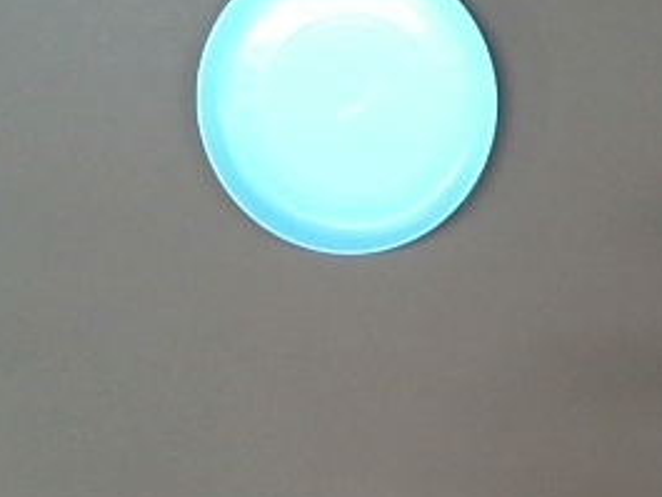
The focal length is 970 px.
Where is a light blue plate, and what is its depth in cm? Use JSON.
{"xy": [348, 73], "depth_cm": 59.7}
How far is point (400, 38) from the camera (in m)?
0.590
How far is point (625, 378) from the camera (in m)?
0.634
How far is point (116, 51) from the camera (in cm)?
60.9
